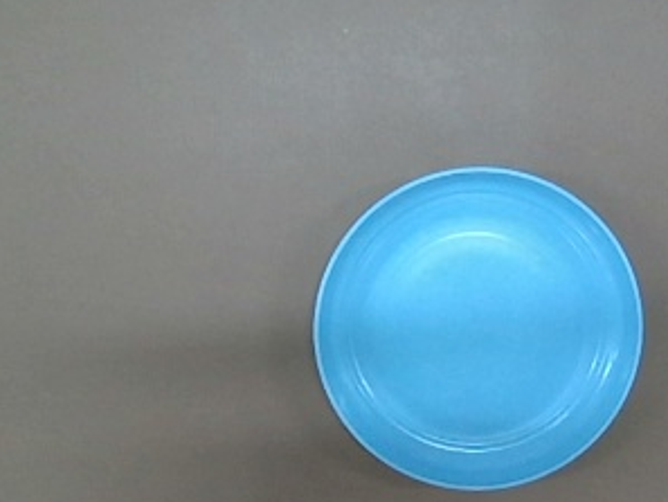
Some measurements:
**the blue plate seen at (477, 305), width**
approx. 19.7 cm

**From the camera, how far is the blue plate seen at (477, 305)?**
approx. 54.3 cm

